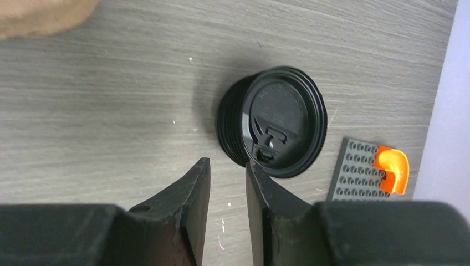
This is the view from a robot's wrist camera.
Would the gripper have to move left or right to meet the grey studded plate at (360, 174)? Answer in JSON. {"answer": "right"}
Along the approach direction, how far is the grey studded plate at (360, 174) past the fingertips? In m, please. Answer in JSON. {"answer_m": 0.090}
